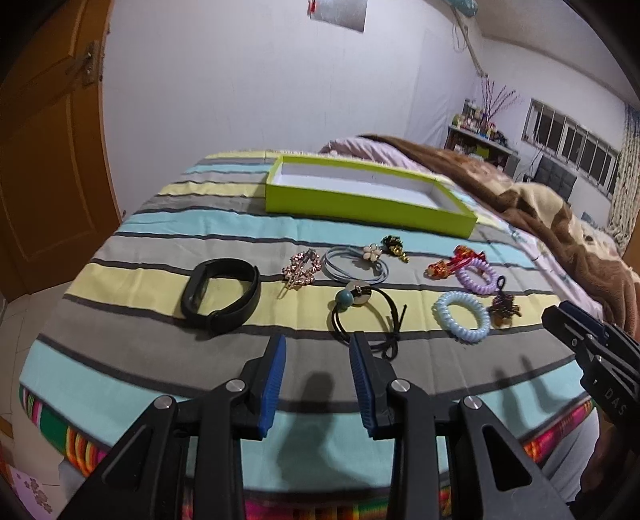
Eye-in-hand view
Relative to the camera, is the spot at pixel <181, 342> nearer than the spot at pixel <458, 299>?
[A] No [B] Yes
Answer: B
farther from camera: the spot at pixel <497, 307> or the spot at pixel <125, 233>?
[A] the spot at pixel <497, 307> [B] the spot at pixel <125, 233>
Answer: B
Which sits closer to the camera, the spot at pixel <425, 313> or the spot at pixel <332, 407>, in this frame?
[A] the spot at pixel <332, 407> [B] the spot at pixel <425, 313>
Answer: A
Find the real distance, not the image one, between the spot at pixel <141, 356> and the spot at pixel <332, 407>.
[A] 26.6 centimetres [B] 12.0 centimetres [C] 17.9 centimetres [D] 8.1 centimetres
Answer: B
Depth of the spot at pixel <141, 356> from the viewer?
[A] 22.4 centimetres [B] 6.5 centimetres [C] 12.0 centimetres [D] 3.5 centimetres
Answer: C
Q: distance between the spot at pixel <458, 299> and the spot at pixel <497, 307>?
[A] 2.2 centimetres [B] 4.2 centimetres
Answer: B
